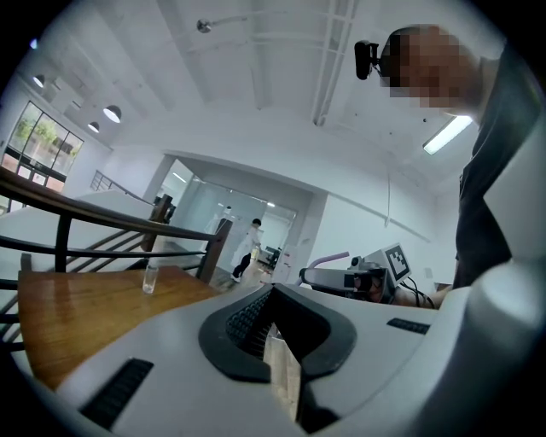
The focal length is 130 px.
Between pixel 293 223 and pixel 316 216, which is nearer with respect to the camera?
pixel 316 216

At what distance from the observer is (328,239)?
1.675m

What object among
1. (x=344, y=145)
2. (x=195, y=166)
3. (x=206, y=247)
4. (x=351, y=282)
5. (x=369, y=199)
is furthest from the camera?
(x=195, y=166)

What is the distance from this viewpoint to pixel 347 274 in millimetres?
168

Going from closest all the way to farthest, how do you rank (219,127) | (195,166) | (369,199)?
(369,199) < (219,127) < (195,166)

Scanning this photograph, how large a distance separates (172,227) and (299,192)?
345.5 centimetres

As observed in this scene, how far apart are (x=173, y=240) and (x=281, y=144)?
14.233 feet

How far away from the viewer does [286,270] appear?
9.200 feet

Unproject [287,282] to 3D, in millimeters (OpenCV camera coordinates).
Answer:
(342, 1397, 2705)

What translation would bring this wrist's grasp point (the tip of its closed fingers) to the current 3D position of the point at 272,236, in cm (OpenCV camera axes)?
(-0.8, 48.6, 387.0)

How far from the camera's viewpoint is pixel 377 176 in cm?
177.7

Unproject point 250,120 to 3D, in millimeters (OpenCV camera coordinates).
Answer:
(-423, -1891, 2100)

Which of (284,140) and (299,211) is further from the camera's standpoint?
(299,211)

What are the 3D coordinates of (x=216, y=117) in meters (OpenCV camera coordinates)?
(-1.196, -2.176, 2.196)

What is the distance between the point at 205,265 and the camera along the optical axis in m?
1.576

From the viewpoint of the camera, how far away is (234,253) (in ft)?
12.211

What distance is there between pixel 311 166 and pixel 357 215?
3.297ft

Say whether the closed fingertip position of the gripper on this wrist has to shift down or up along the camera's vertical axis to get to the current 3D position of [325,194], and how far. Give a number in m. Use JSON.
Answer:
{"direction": "up", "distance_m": 0.435}

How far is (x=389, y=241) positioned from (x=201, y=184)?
5.285 meters

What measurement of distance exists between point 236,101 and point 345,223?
3350 millimetres

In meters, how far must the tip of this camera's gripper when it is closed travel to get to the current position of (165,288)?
0.840

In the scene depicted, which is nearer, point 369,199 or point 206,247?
point 206,247

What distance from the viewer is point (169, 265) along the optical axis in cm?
224.4

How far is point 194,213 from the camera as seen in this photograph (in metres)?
3.996

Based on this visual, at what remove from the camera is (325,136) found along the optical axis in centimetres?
195.0

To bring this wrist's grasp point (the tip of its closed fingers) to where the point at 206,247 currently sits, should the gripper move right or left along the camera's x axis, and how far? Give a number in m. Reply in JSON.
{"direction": "left", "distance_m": 0.845}

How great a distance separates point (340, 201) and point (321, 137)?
1170 mm
